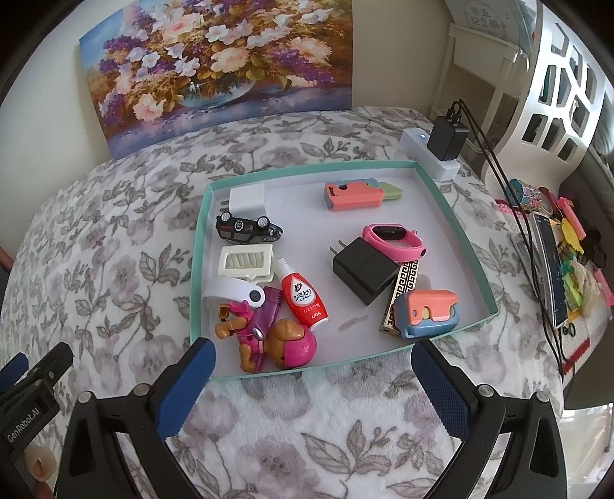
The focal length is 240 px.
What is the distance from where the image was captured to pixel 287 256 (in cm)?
24.6

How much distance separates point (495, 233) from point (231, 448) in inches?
16.41

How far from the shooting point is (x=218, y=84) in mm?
335

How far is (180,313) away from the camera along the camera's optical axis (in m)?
0.219

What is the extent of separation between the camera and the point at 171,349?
0.200 metres

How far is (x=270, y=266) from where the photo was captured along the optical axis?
207 millimetres

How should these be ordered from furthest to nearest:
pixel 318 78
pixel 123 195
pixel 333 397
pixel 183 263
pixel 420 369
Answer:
pixel 318 78 > pixel 123 195 > pixel 183 263 > pixel 333 397 > pixel 420 369

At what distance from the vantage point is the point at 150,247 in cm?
26.1

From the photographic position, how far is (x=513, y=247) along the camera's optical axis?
10.07 inches

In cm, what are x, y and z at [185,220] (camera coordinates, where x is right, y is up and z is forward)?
(-16.8, 6.6, 27.8)

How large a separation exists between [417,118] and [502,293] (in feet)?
1.417

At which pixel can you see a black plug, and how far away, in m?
(441, 147), 0.282 m

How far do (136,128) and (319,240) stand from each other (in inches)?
20.15

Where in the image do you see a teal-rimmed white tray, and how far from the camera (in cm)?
(441, 202), 26.0 cm

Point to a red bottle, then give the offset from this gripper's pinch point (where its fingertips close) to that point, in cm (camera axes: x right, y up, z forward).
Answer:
(304,298), offset (-0.7, 1.3, 7.3)

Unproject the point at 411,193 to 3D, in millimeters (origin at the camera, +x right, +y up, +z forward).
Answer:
(138, 106, 292)

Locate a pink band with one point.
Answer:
(393, 236)

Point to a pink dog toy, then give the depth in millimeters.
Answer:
(268, 341), 174 millimeters

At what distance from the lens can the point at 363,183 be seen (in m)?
0.272

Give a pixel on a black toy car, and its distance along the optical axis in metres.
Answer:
(247,228), 0.229 metres

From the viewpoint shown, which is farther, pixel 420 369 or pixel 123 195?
pixel 123 195

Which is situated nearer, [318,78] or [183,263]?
[183,263]

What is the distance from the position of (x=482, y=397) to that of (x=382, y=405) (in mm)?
140
